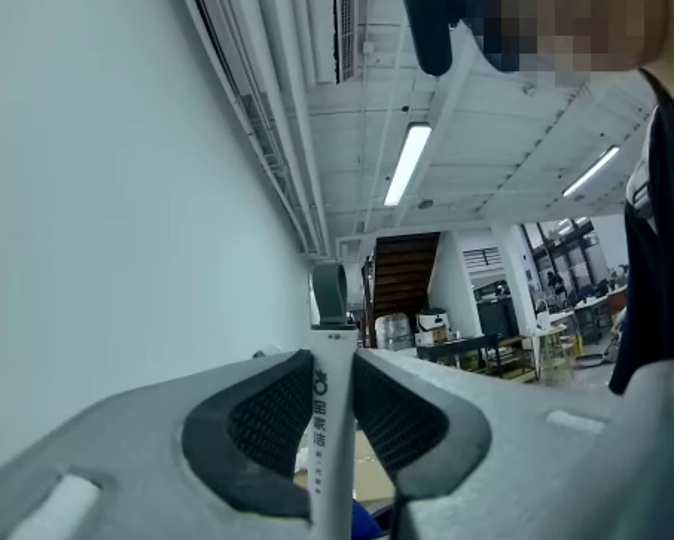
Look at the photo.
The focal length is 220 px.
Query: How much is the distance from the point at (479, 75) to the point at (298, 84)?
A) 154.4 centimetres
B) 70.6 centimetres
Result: A
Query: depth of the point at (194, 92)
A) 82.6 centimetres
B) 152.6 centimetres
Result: A
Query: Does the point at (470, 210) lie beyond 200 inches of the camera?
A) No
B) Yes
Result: A
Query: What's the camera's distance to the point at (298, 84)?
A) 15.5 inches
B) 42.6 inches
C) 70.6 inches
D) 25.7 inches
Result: B
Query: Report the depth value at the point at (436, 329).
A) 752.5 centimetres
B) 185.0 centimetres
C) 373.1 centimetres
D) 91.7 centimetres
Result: C
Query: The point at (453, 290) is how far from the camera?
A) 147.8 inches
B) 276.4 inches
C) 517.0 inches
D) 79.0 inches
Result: A
